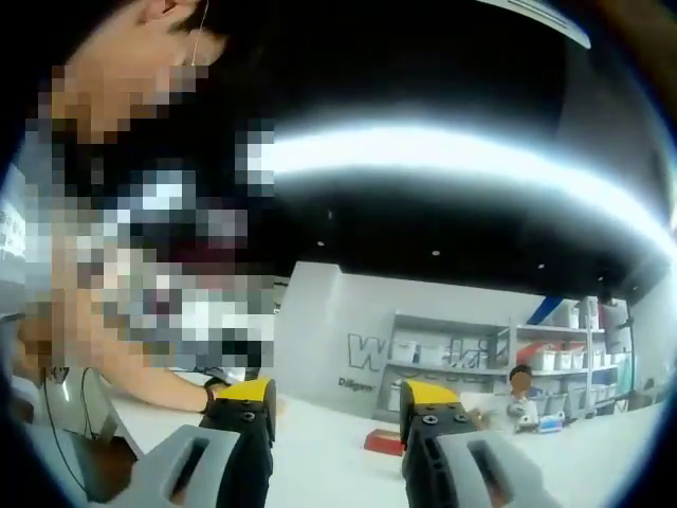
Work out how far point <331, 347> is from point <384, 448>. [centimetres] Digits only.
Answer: 271.3
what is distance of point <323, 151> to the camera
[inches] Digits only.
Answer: 69.5
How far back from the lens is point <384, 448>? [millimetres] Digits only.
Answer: 500
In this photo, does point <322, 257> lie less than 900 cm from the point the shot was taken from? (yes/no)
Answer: yes
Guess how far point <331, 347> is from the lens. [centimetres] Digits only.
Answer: 315.1
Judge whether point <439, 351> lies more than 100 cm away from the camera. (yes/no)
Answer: yes
